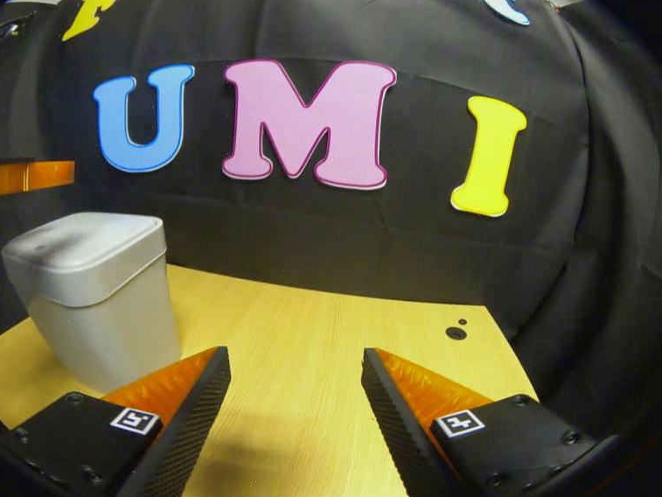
The pale wood-grain desktop located at 302,357 appears at a camera distance of 20 in.
The depth of the spot at 443,66 is 18 in.
The camera sees the spot at 491,129 at a depth of 21 in.
The direct distance between the pale wood-grain desktop located at 302,357 and the spot at 359,118 works out to 22 in.
The spot at 93,159 is at a depth of 20 in.
From the lens, the spot at 166,153 is about 21 in away.
When the spot at 337,405 and the spot at 184,140 are compared by distance to the camera, the closer is the spot at 337,405.
The z-distance from the camera to the spot at 359,118 is 21 in.
